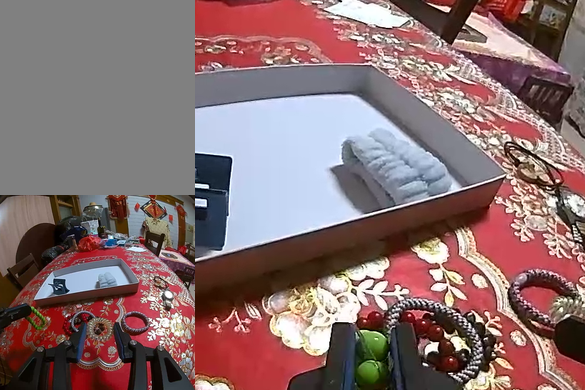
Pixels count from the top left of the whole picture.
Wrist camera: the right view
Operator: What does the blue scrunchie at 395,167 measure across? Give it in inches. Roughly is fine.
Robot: about 2in
